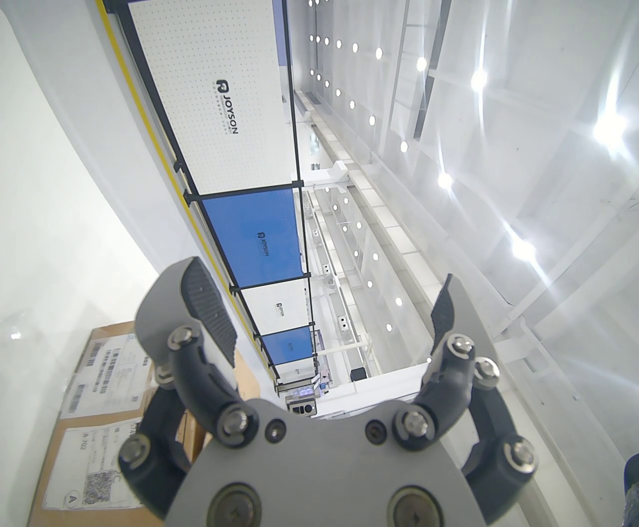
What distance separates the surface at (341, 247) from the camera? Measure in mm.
7000 millimeters
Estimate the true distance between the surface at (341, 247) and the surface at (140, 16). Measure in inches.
235.8 inches
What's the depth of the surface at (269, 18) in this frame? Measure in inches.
60.3 inches
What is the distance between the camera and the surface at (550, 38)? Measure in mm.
2785 millimeters
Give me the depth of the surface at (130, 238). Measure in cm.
43.2 centimeters
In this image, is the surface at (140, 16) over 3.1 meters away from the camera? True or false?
False
